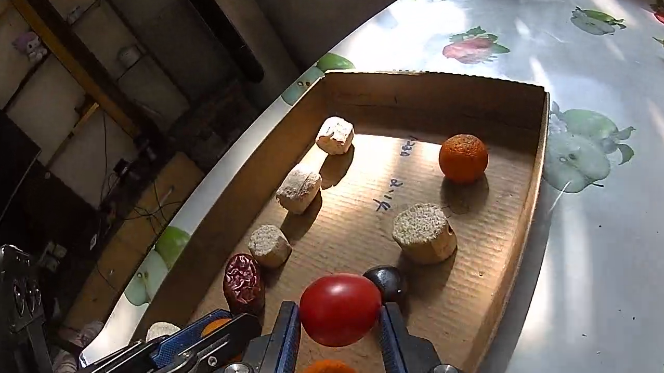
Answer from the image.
[INFO] the cherry tomato at (339,308) grasp width: 3.0 centimetres
[INFO] the cherry tomato at (339,308) camera range: 11.1 centimetres
[INFO] straight-line distance the dark small fruit at (391,282) to the cherry tomato at (339,308): 5.4 centimetres
